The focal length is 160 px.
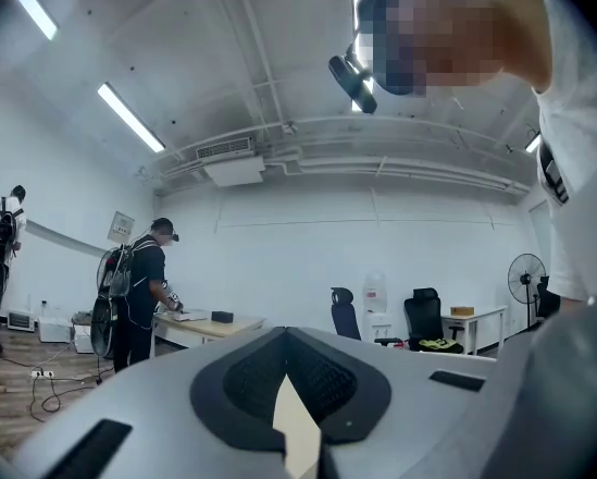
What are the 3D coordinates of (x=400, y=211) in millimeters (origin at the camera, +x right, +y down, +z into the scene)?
(1653, -457, 2420)

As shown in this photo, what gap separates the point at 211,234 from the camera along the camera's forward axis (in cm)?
272.9

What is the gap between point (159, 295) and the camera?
1.055 m

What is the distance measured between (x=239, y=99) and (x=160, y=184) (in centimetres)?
265.1

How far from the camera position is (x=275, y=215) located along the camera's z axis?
266.4cm

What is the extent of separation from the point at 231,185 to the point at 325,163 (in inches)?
75.13

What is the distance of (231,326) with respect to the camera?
1408 millimetres

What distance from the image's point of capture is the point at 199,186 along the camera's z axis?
3.144 meters

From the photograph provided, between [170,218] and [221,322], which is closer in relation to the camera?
[221,322]

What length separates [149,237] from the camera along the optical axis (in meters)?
1.125

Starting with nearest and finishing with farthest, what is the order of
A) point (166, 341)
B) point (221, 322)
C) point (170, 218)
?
1. point (221, 322)
2. point (166, 341)
3. point (170, 218)

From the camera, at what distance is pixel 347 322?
1.270 metres

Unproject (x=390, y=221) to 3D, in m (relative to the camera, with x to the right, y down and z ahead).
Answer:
(1.446, -0.288, 2.389)

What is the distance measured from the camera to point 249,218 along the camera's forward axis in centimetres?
271.8

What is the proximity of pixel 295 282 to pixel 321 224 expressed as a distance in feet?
3.141

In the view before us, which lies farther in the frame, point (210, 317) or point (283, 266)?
point (283, 266)

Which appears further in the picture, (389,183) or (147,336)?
(389,183)

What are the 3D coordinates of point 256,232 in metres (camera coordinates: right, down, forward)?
(-0.691, -0.118, 2.615)

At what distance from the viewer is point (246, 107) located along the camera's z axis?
1943 millimetres

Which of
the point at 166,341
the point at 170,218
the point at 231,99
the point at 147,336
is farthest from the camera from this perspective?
the point at 170,218

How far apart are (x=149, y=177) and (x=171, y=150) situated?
1.000 meters

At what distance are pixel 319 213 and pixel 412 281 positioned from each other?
5.677 feet

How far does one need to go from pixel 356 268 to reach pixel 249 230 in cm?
177.1
